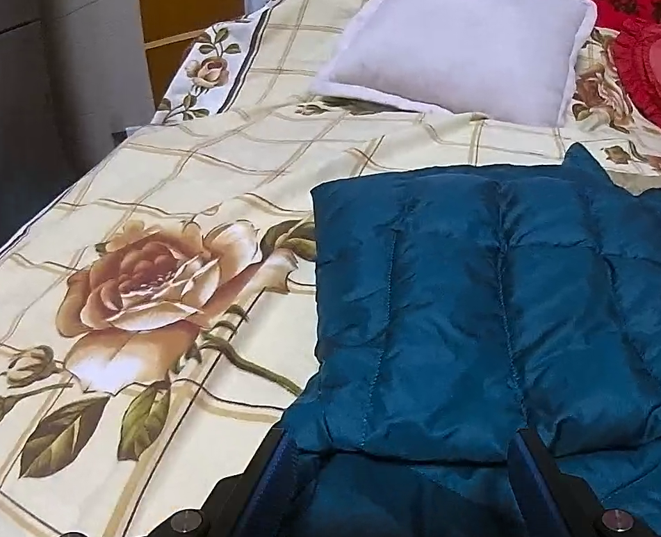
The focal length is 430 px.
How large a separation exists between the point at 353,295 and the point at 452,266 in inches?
1.93

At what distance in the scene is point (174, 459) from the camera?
174mm

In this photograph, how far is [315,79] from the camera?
630mm

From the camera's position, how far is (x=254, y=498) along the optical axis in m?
0.082

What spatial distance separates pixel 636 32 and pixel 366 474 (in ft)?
3.553

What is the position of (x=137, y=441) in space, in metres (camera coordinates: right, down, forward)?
(-0.094, 0.076, 0.175)

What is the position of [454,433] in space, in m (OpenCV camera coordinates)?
(0.042, 0.057, 0.135)

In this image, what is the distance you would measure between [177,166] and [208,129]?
12.6 centimetres

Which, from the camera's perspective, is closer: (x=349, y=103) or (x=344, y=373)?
(x=344, y=373)

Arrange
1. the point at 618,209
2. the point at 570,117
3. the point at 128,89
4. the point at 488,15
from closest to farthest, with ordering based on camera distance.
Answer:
the point at 618,209 → the point at 488,15 → the point at 570,117 → the point at 128,89

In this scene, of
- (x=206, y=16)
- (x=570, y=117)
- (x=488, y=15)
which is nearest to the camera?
(x=488, y=15)

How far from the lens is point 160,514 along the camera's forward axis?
15.3cm

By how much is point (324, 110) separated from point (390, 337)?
519mm

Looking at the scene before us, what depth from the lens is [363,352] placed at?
0.547 ft

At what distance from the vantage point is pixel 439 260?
0.661 ft

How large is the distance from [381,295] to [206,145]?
36.1cm

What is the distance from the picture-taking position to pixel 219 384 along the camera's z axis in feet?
0.692

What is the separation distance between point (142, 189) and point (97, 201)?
2.14 inches

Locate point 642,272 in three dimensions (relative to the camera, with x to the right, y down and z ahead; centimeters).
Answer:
(16.3, -0.3, 18.2)

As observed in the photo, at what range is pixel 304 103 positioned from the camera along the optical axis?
25.18 inches

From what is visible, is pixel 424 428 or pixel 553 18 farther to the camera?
pixel 553 18

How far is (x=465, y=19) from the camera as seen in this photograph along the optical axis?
569 mm

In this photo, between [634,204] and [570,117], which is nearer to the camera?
[634,204]
